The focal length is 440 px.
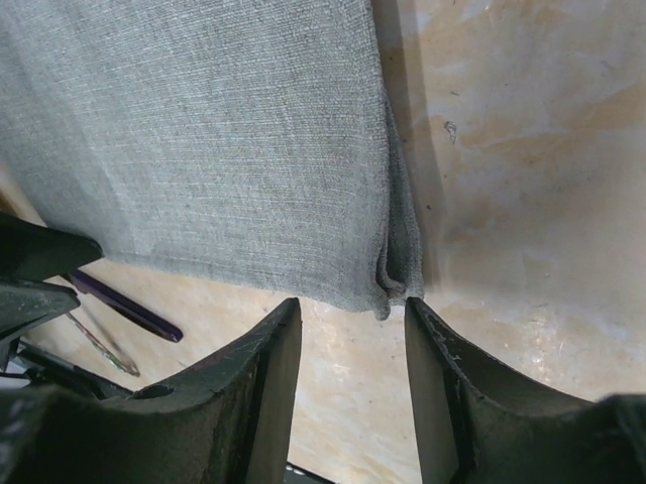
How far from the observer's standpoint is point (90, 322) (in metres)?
0.406

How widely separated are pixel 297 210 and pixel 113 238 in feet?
0.509

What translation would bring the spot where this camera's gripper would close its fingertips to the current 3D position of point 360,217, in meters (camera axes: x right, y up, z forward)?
(0.003, 0.030, 0.004)

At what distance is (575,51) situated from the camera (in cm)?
9.5

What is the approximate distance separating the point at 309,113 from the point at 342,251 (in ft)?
0.172

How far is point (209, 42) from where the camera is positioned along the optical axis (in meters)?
0.152

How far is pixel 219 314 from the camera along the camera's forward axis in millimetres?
261

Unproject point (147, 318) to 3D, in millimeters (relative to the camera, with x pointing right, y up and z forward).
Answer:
(-122, -53, 317)

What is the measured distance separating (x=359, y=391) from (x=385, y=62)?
16.3 cm

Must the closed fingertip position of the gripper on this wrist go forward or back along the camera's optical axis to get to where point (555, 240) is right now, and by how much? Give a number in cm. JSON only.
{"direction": "back", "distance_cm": 2.7}

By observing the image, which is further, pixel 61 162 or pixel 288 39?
pixel 61 162

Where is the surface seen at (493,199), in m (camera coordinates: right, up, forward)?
(0.051, 0.013, 0.126)

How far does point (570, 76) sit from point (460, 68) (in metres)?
0.027

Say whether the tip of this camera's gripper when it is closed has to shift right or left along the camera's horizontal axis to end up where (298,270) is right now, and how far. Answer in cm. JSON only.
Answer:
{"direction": "left", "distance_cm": 2.1}

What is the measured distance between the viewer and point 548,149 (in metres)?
0.110

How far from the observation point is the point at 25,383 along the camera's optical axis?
0.591 metres

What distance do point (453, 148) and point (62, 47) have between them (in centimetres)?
18.0

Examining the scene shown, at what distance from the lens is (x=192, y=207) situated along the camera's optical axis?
0.687 ft

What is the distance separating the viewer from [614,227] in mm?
110

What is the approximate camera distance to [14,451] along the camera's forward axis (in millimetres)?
32

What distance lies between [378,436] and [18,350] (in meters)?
0.559

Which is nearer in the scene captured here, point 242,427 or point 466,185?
point 242,427

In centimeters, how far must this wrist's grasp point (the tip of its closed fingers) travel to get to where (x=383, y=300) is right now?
1.9

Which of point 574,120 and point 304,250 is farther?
point 304,250

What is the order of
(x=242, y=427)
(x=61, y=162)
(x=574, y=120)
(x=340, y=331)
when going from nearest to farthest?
(x=242, y=427)
(x=574, y=120)
(x=340, y=331)
(x=61, y=162)

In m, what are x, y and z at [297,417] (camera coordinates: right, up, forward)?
(-0.016, -0.113, 0.280)

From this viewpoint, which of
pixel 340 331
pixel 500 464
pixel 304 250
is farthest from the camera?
pixel 340 331
